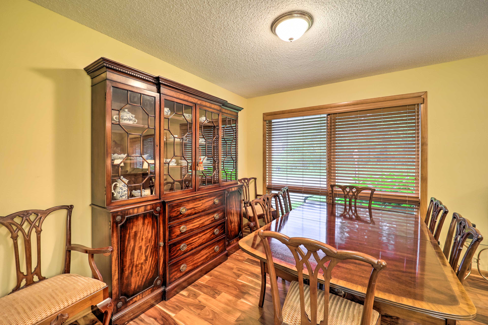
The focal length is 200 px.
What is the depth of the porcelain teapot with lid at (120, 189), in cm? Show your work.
Edges: (121, 176), (121, 199)
True size ≈ 20.1 cm
Size in the image = 199 − 176 = 23 px
Distance from the camera = focal length × true size ÷ size in the image = 200 × 20.1 ÷ 23 = 174.8 cm
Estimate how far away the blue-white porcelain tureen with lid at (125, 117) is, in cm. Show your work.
Edges: (113, 116), (137, 120)
True size ≈ 21.9 cm
Size in the image = √((137 − 113)² + (120 − 116)²) = 24 px
Distance from the camera = focal length × true size ÷ size in the image = 200 × 21.9 ÷ 24 = 182.5 cm
